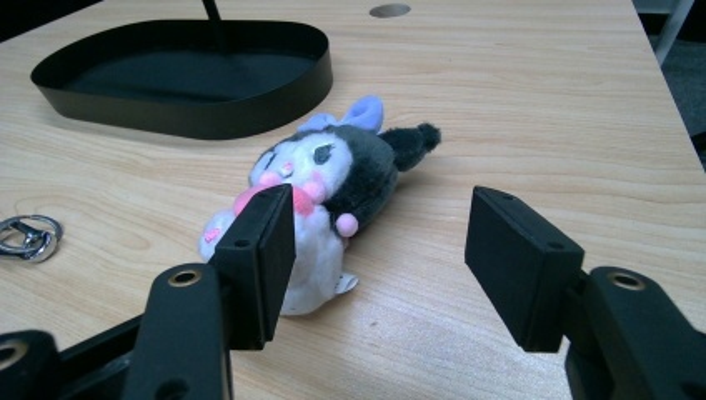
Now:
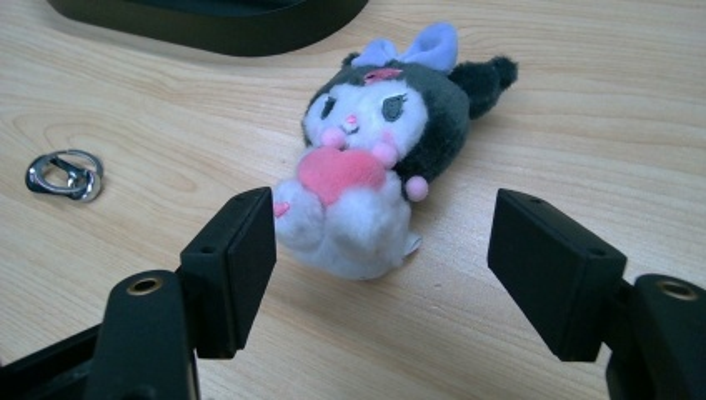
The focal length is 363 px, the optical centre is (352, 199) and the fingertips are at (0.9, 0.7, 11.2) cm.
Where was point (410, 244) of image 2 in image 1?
[345, 282]
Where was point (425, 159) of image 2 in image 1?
[352, 196]
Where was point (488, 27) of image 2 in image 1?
[424, 113]
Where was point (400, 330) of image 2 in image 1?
[333, 371]
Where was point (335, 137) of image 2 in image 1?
[270, 178]
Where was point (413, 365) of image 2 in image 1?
out of view
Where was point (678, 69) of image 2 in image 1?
[581, 137]
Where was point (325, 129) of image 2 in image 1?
[263, 173]
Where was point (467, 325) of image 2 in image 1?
[400, 361]
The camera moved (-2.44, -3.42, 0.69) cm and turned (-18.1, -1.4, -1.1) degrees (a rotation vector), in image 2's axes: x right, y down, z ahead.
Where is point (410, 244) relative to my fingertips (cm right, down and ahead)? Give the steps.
Match in image 1: (345, 282)
Lens distortion: small
With the camera's turn undone = (345, 282) rotated by (18.1, 1.4, 1.1) degrees = (354, 166)
Parallax in y = 166 - 244 = -78 px
Pixels from centre = 166 - 199 = -33 px
Depth = (focal length * move down - pixels from centre * move ahead) / parallax = (363 * (-3.42) - (-33) * 0.69) / (-78) = (-1241.46 - (-22.77)) / (-78) = -1218.69 / (-78) = 15.6 cm
Right of the camera = (x - centre x) * depth / focal length = (410 - 352) * 15.6 / 363 = 2.5 cm
Down from the camera = (y - centre y) * depth / focal length = (244 - 199) * 15.6 / 363 = 1.9 cm
From the fingertips = (right, down, depth) - fingertips = (2.5, 1.9, 15.6) - (0.9, 0.7, 11.2) = (1.6, 1.2, 4.4) cm
Between the fingers? no
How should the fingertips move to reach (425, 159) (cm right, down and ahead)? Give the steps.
Match in image 1: (352, 196)
Lens distortion: small
With the camera's turn undone = (352, 196) rotated by (18.1, 1.4, 1.1) degrees = (362, 77)
Parallax in y = 77 - 159 = -82 px
Pixels from centre = 77 - 199 = -122 px
Depth = (focal length * move down - pixels from centre * move ahead) / parallax = (363 * (-3.42) - (-122) * 0.69) / (-82) = (-1241.46 - (-84.18)) / (-82) = -1157.28 / (-82) = 14.1 cm
Right of the camera = (x - centre x) * depth / focal length = (425 - 352) * 14.1 / 363 = 2.8 cm
Down from the camera = (y - centre y) * depth / focal length = (159 - 199) * 14.1 / 363 = -1.6 cm
From the fingertips = (right, down, depth) - fingertips = (2.8, -1.6, 14.1) - (0.9, 0.7, 11.2) = (1.9, -2.3, 2.9) cm
Between the fingers? no
